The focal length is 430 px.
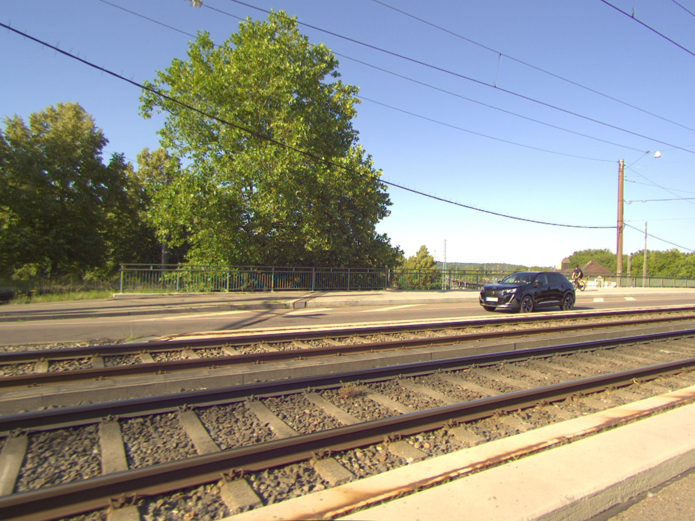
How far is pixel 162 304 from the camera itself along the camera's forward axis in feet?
46.8

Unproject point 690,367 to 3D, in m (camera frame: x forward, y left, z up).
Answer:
(6.33, -4.87, -1.47)

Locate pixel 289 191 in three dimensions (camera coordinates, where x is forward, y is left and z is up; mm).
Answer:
(19970, 2715, 3101)

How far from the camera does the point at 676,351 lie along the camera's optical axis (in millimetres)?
7907

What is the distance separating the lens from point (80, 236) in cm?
2791

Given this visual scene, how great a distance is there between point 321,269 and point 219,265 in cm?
563

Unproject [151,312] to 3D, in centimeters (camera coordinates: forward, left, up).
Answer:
(1314, 616, -157)

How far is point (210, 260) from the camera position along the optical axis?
21394 millimetres

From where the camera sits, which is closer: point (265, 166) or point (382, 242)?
point (265, 166)

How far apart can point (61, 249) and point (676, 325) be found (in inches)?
1239

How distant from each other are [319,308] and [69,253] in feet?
72.7

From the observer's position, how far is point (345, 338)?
27.4ft

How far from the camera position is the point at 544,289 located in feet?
54.2

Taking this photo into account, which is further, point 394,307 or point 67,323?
point 394,307

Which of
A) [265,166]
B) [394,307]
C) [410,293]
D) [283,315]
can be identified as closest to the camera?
[283,315]

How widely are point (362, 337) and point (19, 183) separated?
25308 mm

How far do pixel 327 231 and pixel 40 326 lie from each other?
45.6 ft

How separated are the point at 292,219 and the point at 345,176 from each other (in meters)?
3.75

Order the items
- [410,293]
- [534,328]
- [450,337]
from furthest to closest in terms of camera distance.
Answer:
[410,293] > [534,328] > [450,337]

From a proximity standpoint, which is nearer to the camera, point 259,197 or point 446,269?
point 259,197

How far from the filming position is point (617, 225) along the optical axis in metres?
40.5

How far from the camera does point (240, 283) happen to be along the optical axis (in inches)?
799

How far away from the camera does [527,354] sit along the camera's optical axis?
22.7 feet
